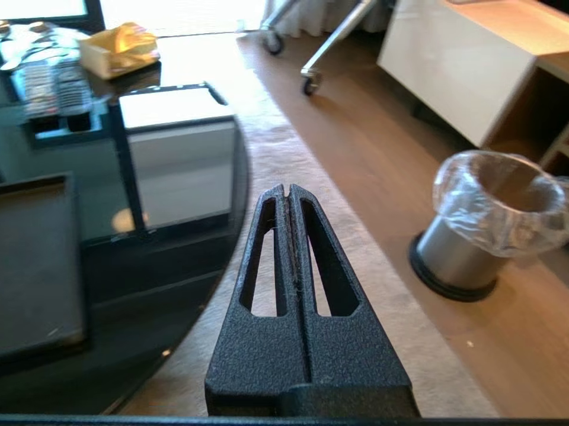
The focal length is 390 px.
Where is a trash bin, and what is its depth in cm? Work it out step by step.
Position in the image: (483, 193)
Endpoints: (453, 156), (520, 255)
Apparent size = √((520 − 453)² + (255 − 156)²) = 120 px
Physical size ≈ 26.5 cm
Distance = focal length × physical size ÷ apparent size = 390 × 26.5 ÷ 120 = 86.1 cm
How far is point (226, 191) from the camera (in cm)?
54.4
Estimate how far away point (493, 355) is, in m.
0.88
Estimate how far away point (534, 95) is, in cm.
110.6
